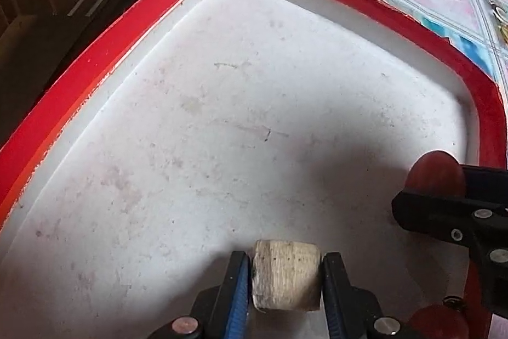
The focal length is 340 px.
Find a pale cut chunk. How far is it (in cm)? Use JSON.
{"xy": [287, 282], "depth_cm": 10.7}
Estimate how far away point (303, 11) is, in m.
0.197
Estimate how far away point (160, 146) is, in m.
0.138
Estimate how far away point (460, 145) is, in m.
0.190
